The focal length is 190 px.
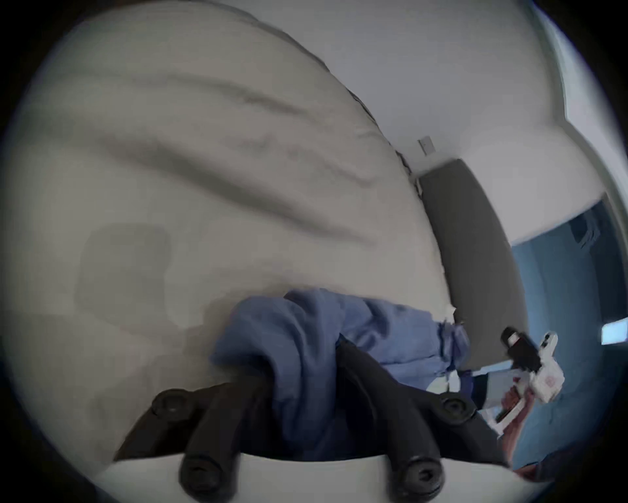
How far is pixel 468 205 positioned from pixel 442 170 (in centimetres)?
44.1

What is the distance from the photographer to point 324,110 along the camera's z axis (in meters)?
0.277

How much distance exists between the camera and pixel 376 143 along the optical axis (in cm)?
45.5

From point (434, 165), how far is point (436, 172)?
0.297 ft

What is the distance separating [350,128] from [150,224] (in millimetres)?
398

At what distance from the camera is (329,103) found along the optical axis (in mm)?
316

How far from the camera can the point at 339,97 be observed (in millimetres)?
421

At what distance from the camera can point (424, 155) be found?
1201 millimetres

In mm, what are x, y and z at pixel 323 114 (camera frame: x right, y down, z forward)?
(17, -239, 265)

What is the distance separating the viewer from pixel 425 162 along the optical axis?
125.2 cm

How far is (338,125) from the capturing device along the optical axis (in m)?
0.290

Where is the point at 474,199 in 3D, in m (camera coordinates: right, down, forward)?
(1.077, -0.355, 0.914)

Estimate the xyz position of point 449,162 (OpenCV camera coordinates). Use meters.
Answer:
(1.141, -0.761, 1.183)

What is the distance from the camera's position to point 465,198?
0.962 meters

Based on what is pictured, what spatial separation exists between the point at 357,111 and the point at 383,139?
0.142m

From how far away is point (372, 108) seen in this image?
0.958 m
